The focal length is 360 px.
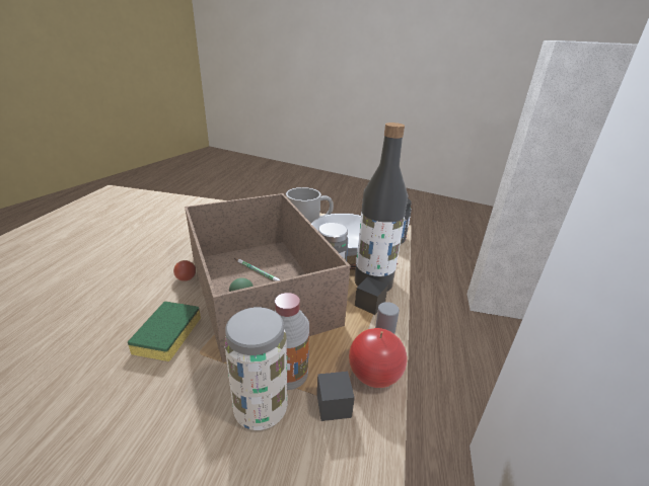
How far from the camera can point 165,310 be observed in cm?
57.4

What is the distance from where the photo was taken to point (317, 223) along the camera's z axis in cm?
83.4

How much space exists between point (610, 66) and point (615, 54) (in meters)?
0.040

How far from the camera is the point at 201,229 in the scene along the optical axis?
0.724 m

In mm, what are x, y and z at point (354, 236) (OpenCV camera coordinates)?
(71, -16, 853)

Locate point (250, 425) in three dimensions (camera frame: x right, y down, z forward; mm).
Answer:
(-87, 216, 424)

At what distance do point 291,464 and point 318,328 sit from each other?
0.676 ft

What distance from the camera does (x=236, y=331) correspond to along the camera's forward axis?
37.9 centimetres

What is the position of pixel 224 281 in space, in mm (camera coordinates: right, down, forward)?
(-190, 74, 682)

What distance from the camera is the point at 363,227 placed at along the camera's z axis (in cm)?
62.9

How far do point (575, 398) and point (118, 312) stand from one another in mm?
865

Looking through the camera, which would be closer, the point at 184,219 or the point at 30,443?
the point at 30,443

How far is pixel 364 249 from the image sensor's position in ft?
2.109

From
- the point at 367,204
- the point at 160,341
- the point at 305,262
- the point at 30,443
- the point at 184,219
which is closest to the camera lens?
the point at 30,443

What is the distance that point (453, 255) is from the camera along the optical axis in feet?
8.157

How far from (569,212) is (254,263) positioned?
0.730m

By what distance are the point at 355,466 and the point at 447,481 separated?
1.045 m

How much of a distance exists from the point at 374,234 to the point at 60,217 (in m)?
0.792

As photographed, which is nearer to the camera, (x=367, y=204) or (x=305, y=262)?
(x=367, y=204)

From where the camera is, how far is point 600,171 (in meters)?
0.731

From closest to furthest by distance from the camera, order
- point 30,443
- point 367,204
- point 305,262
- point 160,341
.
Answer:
1. point 30,443
2. point 160,341
3. point 367,204
4. point 305,262

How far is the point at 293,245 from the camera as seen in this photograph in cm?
75.5
